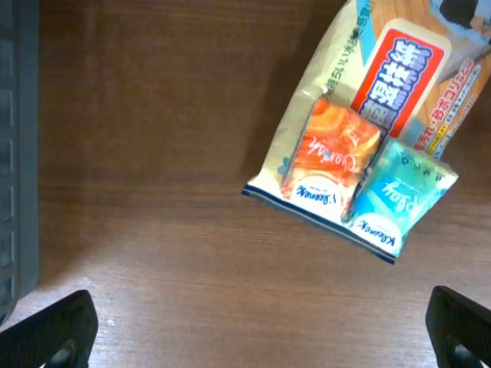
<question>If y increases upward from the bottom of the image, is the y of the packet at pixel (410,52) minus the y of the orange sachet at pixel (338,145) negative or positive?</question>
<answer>Positive</answer>
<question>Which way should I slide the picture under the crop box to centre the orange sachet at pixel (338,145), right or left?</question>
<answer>Left</answer>
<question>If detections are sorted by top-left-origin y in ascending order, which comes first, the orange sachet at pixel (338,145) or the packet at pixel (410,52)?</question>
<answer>The packet</answer>
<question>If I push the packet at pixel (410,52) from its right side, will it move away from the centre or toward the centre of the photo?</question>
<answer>Toward the centre</answer>
